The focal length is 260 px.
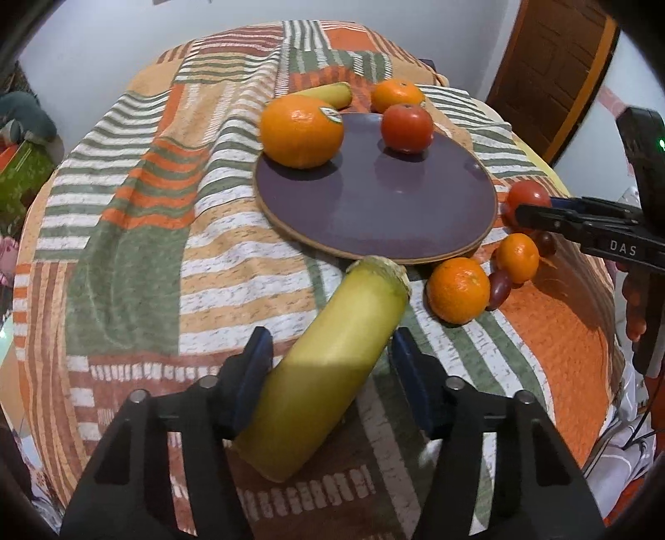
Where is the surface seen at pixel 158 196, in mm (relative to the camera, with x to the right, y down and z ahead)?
(-151, -61, 177)

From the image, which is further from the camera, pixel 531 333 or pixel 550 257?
pixel 550 257

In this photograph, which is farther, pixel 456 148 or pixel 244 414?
pixel 456 148

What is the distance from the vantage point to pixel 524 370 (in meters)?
0.104

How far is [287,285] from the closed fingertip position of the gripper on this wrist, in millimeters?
37

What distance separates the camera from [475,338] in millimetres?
125

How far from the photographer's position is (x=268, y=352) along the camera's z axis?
0.104 metres

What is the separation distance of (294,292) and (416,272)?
2.91 inches

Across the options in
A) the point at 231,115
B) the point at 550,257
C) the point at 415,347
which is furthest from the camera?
the point at 231,115

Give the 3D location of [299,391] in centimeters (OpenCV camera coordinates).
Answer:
(-1.3, 4.7, 8.9)

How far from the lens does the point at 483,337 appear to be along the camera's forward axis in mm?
124

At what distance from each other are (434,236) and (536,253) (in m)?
0.078

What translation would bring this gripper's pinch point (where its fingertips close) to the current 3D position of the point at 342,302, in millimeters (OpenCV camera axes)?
(4, -20, -19)

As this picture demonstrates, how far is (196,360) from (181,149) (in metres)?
0.213

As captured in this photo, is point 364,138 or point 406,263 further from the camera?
point 364,138

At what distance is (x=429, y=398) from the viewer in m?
0.070

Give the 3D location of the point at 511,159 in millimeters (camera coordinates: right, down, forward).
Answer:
(235, -142, 253)

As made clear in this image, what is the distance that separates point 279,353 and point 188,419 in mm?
68

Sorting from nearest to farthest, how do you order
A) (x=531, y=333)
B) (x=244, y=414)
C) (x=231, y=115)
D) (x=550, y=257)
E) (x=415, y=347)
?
(x=244, y=414), (x=415, y=347), (x=531, y=333), (x=550, y=257), (x=231, y=115)

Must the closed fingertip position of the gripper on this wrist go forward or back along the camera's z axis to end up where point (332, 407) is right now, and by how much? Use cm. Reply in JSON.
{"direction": "back", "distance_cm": 4.0}

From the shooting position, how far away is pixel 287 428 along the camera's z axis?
0.082 m

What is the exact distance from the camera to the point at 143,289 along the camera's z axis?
12.9cm

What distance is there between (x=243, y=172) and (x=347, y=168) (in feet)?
0.274

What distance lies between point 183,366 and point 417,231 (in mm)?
167

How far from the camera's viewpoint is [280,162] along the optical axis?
0.580 ft

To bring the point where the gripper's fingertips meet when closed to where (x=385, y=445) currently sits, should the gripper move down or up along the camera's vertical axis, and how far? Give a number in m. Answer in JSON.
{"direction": "down", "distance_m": 0.046}

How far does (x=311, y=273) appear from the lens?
145mm
